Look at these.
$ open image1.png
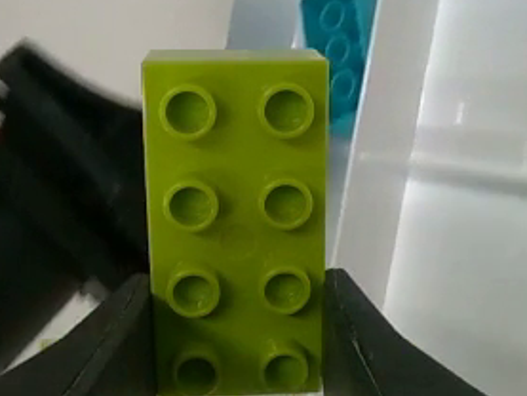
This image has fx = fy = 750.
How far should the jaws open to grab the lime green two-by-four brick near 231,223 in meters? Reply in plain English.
Close to 0.031 meters.

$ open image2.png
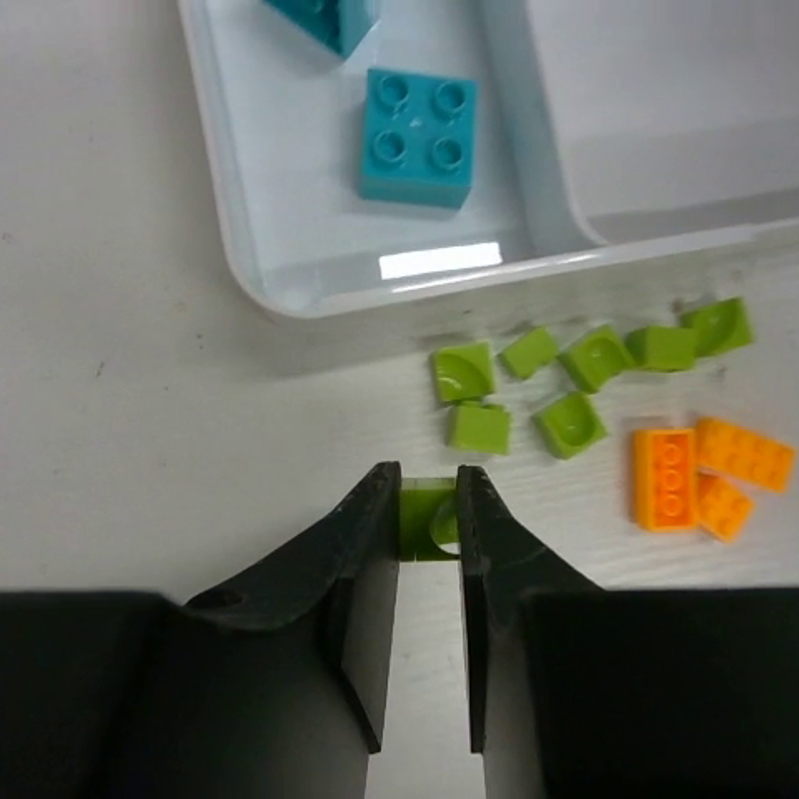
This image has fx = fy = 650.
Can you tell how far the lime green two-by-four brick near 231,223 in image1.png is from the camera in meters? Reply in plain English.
Around 0.133 meters.

